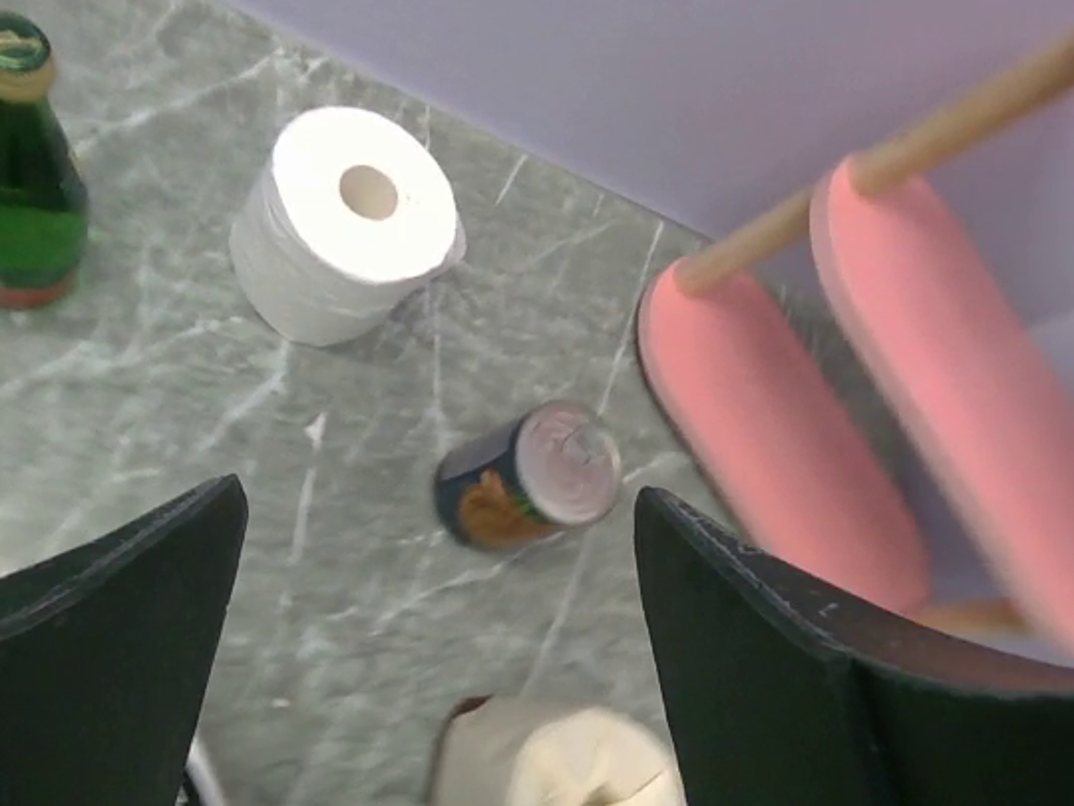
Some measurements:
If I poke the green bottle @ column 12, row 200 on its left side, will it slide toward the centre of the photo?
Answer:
yes
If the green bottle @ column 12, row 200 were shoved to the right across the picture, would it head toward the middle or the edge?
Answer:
the middle
